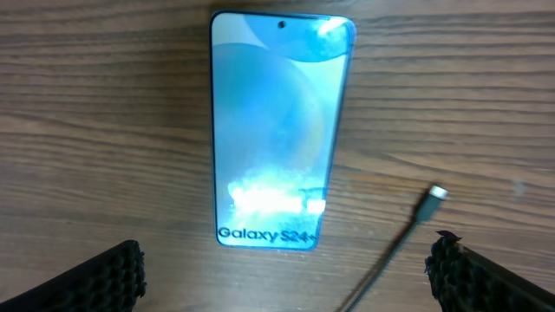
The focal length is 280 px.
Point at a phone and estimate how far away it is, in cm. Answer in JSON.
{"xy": [280, 53], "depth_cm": 15.0}
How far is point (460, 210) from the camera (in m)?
0.207
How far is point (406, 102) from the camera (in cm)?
17.1
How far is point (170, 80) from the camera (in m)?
0.164
